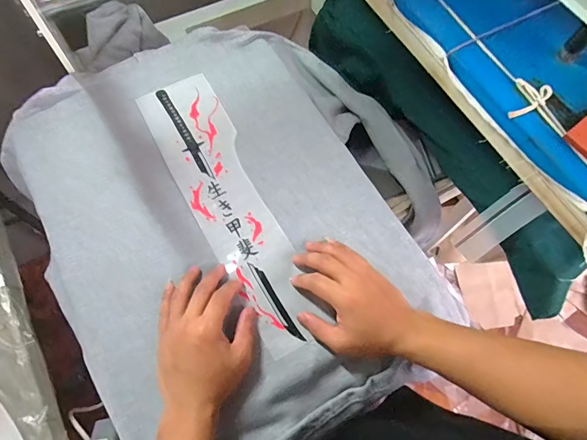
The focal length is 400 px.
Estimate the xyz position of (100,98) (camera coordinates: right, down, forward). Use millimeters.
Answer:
(-285, -180, 586)

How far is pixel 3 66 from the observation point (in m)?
0.812

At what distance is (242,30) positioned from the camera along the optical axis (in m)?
0.662

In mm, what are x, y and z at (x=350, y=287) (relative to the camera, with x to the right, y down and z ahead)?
(62, 73, 431)

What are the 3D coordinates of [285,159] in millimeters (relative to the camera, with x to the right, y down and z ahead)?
(-11, -86, 565)

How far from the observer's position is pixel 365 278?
0.442m

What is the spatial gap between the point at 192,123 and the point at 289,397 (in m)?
0.389

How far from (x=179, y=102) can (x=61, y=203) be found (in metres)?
0.214

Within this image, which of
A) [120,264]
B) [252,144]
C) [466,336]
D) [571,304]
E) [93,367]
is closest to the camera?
[466,336]

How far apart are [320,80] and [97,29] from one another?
0.401 meters

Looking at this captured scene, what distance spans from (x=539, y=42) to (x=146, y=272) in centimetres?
57.4

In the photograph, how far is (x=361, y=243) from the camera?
511 mm

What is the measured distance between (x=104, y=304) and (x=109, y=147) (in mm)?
224

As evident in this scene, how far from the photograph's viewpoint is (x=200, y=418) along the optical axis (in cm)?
38.6

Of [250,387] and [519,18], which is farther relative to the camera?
[519,18]

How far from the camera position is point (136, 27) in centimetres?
70.6

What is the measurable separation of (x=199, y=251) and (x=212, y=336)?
0.125m

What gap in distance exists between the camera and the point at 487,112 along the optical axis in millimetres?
484

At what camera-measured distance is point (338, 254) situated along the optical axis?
0.468 m

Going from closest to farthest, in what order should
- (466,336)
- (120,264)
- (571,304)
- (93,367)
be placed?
(466,336)
(93,367)
(120,264)
(571,304)

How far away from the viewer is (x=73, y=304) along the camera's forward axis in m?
0.471

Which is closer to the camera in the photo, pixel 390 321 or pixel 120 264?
pixel 390 321

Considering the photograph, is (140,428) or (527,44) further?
(527,44)
